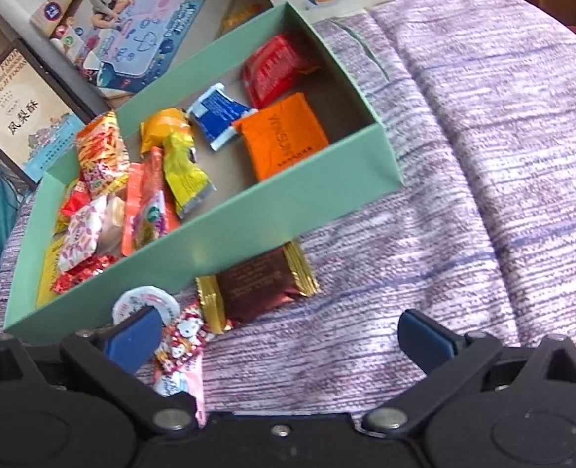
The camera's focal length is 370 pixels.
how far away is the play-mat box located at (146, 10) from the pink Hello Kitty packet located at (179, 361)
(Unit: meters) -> That's roughly 0.453 m.
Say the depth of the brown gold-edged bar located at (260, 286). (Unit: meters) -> Around 0.228 m.
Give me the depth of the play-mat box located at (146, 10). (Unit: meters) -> It's 0.411 m away.
